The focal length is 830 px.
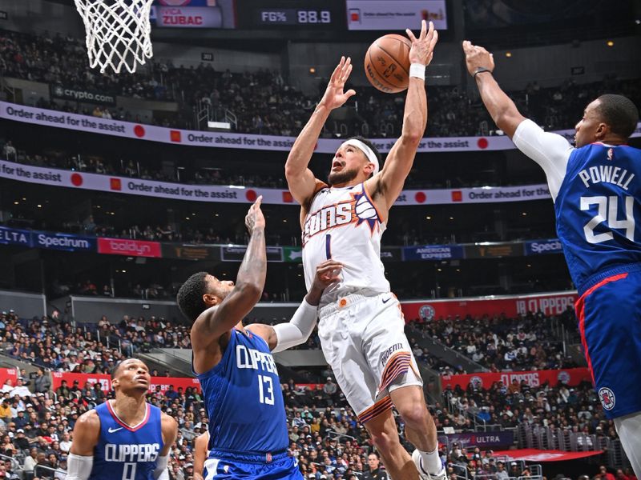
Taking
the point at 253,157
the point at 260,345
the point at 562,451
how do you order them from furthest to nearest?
1. the point at 253,157
2. the point at 562,451
3. the point at 260,345

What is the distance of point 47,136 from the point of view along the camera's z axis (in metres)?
36.2

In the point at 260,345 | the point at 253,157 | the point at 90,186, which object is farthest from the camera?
the point at 253,157

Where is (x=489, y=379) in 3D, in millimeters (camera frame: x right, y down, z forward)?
(6658, 5493, 32625)

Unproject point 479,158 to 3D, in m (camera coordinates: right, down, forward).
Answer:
(8.26, -4.27, 43.12)

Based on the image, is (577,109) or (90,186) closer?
(90,186)

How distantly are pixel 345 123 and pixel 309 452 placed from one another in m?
25.6

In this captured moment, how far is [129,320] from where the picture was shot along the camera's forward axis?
31953 mm

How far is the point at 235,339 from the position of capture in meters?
5.03

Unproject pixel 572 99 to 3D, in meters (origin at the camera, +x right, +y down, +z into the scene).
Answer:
(13.00, -7.26, 42.84)

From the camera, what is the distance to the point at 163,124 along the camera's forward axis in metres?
37.4

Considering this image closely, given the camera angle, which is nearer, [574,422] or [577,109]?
[574,422]

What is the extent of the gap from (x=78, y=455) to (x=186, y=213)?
33.4 metres

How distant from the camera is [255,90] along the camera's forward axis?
4269cm

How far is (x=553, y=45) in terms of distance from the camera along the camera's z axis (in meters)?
45.5

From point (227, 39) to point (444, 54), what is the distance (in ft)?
38.9

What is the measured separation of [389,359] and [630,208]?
2151mm

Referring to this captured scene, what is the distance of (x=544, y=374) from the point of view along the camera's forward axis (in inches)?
1291

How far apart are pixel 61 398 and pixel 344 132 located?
80.3 feet

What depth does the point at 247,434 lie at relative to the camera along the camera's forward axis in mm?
4801

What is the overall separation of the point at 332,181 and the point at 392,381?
1.79 m

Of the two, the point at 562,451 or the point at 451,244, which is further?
the point at 451,244

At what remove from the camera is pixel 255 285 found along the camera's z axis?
4.70 metres
